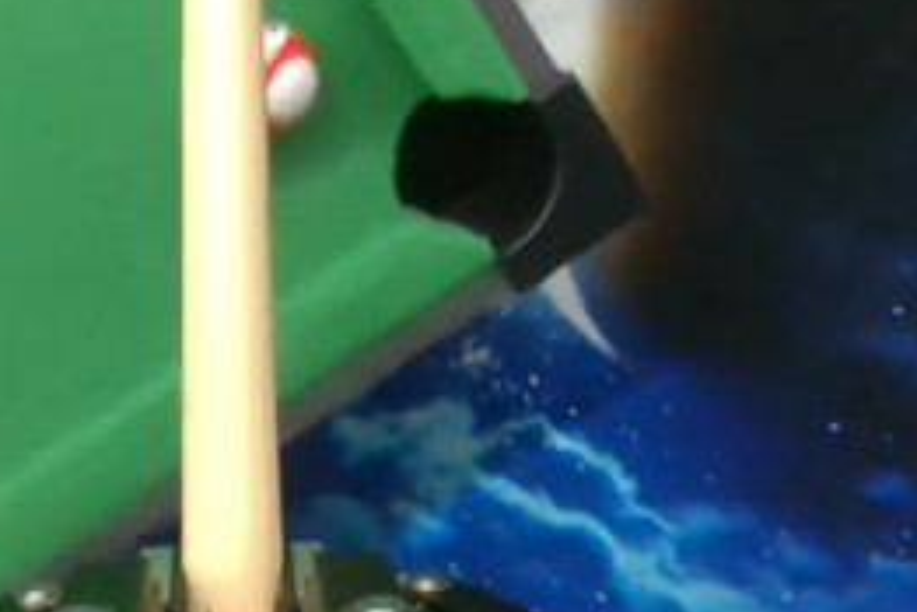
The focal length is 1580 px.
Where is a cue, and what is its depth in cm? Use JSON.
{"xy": [229, 389], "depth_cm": 16.9}
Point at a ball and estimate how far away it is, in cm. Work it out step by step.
Pixel: (292, 68)
Opposite edges: (289, 28), (295, 122)
Size in the image = sqrt((295 - 289)^2 + (122 - 28)^2) = 94 px
True size ≈ 2.1 cm
Distance = focal length * true size / size in the image = 1580 * 2.1 / 94 = 35.3 cm
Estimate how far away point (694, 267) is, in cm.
44.9
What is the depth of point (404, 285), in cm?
36.0
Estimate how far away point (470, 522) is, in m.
0.446
